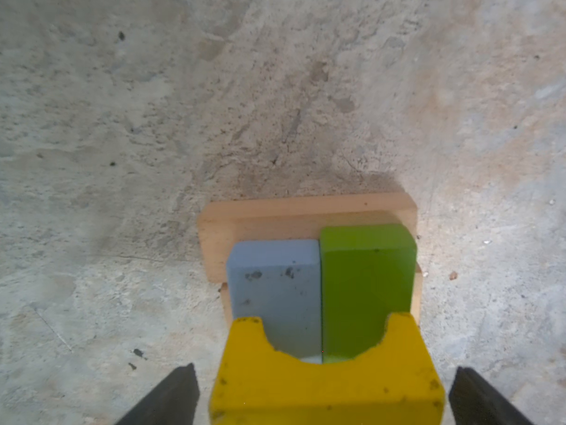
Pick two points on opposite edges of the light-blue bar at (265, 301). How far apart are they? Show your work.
Real size ≈ 2.8 cm
Opposite edges: (230, 302), (321, 300)
Apparent size = √((321 − 230)² + (302 − 300)²) = 91 px
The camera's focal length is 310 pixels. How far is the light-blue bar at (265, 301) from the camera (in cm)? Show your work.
Distance from the camera = focal length × real size ÷ apparent size = 310 × 2.8 ÷ 91 = 9.5 cm
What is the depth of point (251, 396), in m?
0.08
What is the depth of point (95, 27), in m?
0.10
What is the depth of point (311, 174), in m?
0.12
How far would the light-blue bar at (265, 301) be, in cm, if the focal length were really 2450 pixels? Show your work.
Distance from the camera = focal length × real size ÷ apparent size = 2450 × 2.8 ÷ 91 = 75.4 cm
